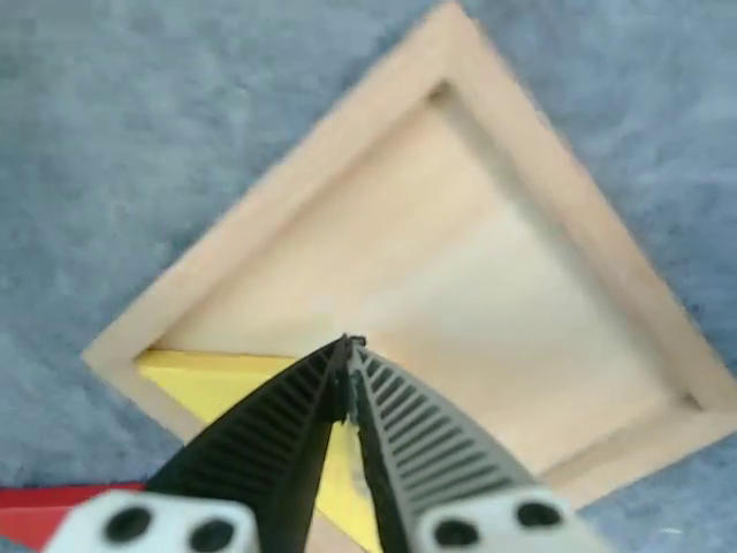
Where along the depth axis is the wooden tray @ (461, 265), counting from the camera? I'd estimate 12.2 centimetres.
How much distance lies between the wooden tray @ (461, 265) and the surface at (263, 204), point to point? About 4.8 centimetres.
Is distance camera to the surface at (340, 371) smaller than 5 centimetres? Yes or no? no
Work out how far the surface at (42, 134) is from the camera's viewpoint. Depth: 11.8 centimetres.
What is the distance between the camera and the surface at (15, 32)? About 10.9 centimetres from the camera.
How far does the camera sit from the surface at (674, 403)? 13.5 centimetres from the camera.
